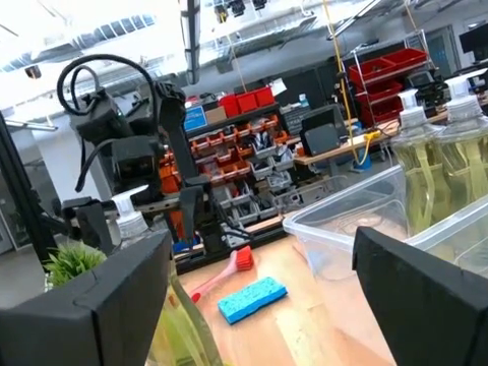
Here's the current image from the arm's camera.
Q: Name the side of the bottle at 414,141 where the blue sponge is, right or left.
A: Left.
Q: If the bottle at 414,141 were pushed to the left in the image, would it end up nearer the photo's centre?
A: Yes.
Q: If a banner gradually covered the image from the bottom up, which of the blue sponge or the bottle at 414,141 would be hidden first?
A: The blue sponge.
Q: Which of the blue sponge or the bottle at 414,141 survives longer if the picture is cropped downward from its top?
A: The blue sponge.
